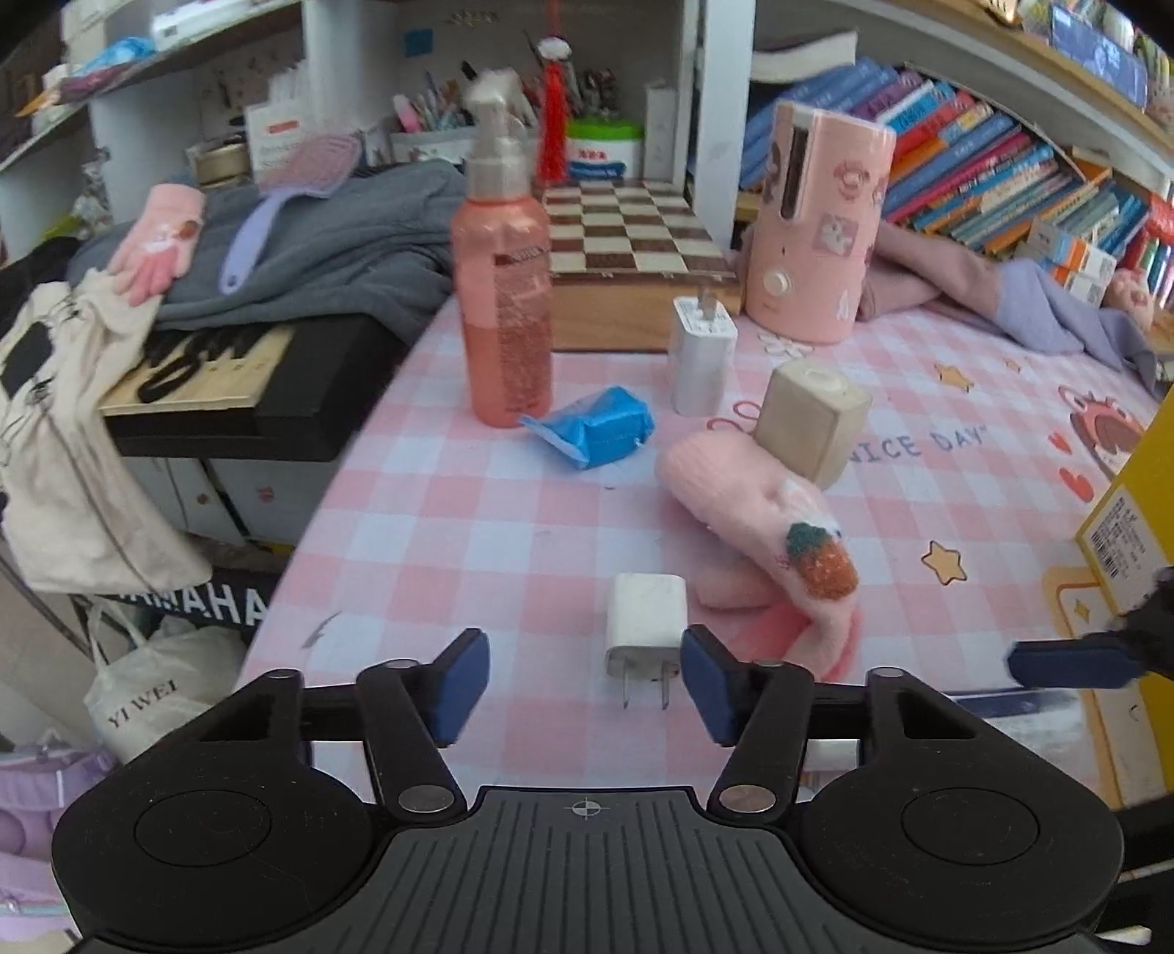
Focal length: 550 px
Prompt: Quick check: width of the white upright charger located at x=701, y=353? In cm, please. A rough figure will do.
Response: 3 cm.

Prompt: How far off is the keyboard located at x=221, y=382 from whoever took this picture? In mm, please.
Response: 285 mm.

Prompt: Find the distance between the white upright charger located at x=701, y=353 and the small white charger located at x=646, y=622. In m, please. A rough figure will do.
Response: 0.15 m.

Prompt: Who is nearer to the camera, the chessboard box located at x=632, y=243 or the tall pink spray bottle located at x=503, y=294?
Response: The tall pink spray bottle.

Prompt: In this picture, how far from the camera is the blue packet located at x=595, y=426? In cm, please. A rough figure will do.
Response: 24 cm.

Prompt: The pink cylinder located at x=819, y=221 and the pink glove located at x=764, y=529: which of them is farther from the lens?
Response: The pink cylinder.

